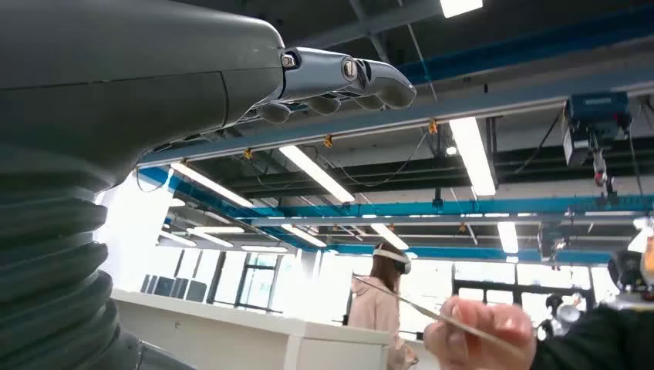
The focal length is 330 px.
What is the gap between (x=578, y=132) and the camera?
6.945ft
